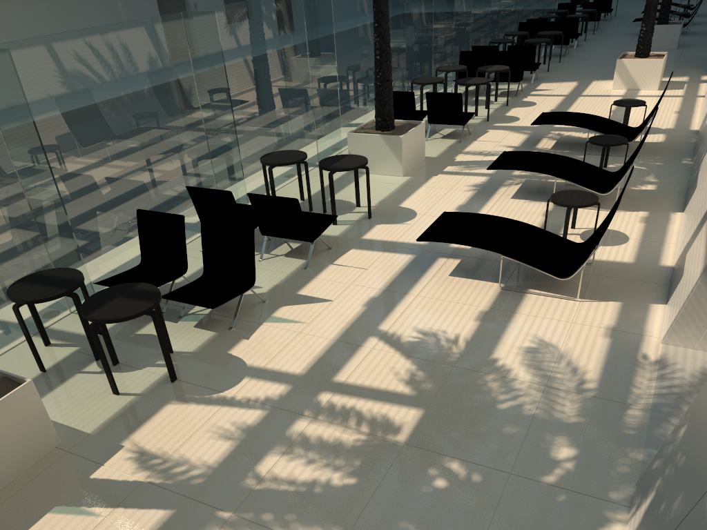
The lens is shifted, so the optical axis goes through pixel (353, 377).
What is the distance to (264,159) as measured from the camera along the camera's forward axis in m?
8.57

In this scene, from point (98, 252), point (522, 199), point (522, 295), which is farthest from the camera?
point (522, 199)

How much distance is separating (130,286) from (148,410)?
118cm

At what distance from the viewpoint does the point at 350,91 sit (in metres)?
11.2

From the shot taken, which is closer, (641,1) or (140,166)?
(140,166)

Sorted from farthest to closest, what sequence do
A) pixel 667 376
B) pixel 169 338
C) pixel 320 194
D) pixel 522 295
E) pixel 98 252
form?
pixel 320 194, pixel 98 252, pixel 522 295, pixel 169 338, pixel 667 376

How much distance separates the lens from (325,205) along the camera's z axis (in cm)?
880

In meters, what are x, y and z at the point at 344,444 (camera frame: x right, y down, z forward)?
(-0.07, 0.53, 4.70)

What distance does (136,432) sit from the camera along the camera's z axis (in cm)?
499

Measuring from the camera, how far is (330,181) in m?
8.08

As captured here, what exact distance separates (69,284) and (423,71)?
37.1ft

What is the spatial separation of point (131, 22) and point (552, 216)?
566 cm

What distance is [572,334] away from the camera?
577cm

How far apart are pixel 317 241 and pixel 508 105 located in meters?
8.11

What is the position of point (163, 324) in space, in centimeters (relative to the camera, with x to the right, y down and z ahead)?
(-182, -50, 577)

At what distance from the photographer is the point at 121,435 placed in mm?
4975

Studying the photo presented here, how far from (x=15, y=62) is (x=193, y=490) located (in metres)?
4.45

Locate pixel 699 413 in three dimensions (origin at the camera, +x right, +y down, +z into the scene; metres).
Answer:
(1.94, 0.20, 3.38)

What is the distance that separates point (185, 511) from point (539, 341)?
139 inches

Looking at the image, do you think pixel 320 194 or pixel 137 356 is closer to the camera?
pixel 137 356

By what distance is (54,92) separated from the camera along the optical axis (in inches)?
238

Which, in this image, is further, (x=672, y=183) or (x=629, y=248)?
(x=672, y=183)

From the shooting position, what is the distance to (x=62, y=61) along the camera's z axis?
6.05 metres
